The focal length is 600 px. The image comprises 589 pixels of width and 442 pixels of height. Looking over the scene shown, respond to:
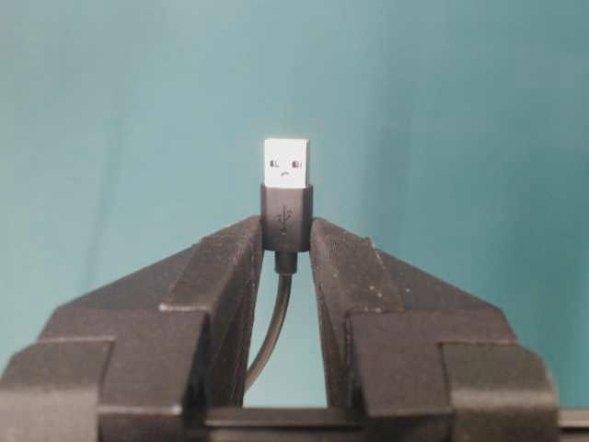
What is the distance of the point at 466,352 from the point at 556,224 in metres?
0.303

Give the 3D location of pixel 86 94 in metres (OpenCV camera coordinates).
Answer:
(-0.088, -0.059, 0.259)

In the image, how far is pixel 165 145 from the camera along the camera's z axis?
0.274 meters

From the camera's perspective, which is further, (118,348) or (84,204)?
(84,204)

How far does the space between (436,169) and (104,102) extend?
0.171 metres

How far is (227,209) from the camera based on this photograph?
0.287 m

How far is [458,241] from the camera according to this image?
329 millimetres

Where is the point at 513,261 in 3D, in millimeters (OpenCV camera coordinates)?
(127, 18, 340)

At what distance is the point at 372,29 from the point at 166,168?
12.3 cm

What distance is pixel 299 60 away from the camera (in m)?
0.289

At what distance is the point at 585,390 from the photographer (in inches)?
14.22

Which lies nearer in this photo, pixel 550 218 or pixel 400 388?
pixel 400 388

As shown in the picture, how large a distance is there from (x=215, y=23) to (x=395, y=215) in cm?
13.2

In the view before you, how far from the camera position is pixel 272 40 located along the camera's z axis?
0.929 ft

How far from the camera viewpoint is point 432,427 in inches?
2.50

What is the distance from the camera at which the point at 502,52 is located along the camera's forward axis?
1.054 ft

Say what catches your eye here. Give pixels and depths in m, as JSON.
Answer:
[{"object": "USB plug", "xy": [286, 193], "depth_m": 0.154}]

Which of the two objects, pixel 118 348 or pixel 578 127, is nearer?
pixel 118 348
